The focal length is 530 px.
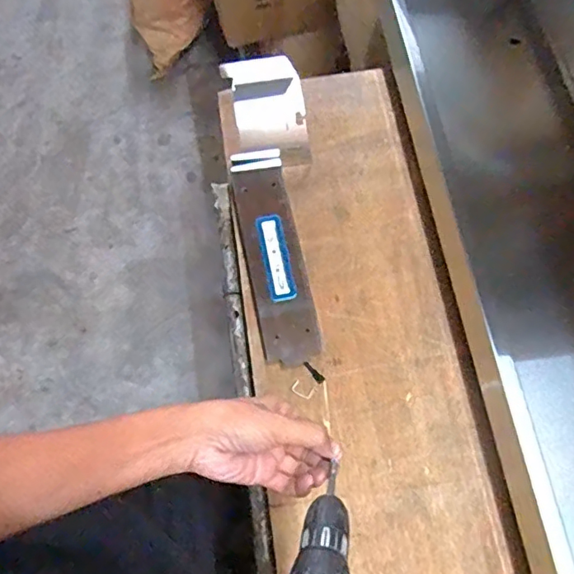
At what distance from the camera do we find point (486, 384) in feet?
2.101

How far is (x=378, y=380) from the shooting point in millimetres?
655

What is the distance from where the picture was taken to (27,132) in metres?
1.655

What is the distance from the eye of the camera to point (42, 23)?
5.947 ft

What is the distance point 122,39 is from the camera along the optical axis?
1.772 m

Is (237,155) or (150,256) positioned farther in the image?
(150,256)

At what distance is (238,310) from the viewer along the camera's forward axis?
0.713 metres

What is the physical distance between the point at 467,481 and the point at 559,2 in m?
0.774

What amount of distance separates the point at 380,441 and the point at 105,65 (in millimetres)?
1619

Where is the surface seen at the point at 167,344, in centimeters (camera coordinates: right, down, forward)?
(-33.1, 15.8, 145.3)

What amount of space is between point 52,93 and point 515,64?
142.1 centimetres

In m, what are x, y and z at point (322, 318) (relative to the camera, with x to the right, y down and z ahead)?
(0.045, 0.041, 0.674)

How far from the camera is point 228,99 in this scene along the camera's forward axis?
2.613 ft

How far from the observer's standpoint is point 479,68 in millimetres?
902

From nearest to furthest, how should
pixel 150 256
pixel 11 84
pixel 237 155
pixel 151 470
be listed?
pixel 151 470, pixel 237 155, pixel 150 256, pixel 11 84

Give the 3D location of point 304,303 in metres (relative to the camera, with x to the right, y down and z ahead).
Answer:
(0.022, 0.020, 0.660)

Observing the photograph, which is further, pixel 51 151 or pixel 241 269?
pixel 51 151

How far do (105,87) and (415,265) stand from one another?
1432mm

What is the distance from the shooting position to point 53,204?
1602 mm

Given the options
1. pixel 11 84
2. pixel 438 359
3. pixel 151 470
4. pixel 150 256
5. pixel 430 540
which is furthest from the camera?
pixel 11 84

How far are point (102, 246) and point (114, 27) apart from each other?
81.1 centimetres

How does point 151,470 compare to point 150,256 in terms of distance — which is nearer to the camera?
point 151,470

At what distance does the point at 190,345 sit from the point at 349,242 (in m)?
0.839
